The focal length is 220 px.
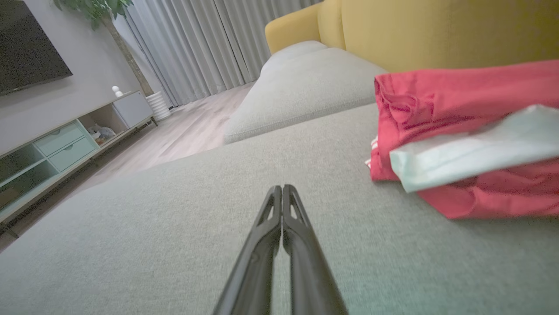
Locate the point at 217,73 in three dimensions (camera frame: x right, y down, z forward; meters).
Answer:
(-1.003, -1.627, 3.453)

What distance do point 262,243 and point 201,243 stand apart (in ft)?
0.555

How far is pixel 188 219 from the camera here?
25.4cm

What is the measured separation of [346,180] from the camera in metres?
0.226

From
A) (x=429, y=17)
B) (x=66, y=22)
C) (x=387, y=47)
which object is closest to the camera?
(x=429, y=17)

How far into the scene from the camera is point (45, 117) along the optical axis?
75.14 inches

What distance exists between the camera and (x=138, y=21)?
3.086 metres

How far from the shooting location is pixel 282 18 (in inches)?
94.76

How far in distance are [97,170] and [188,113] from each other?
1.320 metres

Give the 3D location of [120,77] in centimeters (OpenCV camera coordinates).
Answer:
(-212.4, -129.7, 279.9)

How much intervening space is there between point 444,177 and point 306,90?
542 millimetres

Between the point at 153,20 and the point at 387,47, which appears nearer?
the point at 387,47

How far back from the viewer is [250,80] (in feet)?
11.423

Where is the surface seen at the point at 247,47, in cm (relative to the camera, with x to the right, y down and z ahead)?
(-49.3, -191.8, 323.7)

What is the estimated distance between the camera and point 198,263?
0.199 meters

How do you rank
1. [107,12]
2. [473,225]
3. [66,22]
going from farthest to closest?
[107,12] > [66,22] > [473,225]

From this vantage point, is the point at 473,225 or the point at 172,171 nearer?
the point at 473,225

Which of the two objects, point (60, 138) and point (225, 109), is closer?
point (60, 138)

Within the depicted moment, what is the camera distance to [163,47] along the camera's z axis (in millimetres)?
3267

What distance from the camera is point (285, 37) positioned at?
2.438 m

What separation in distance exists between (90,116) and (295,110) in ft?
9.087

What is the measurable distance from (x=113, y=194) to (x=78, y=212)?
7.2 cm

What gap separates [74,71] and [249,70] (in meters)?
2.178
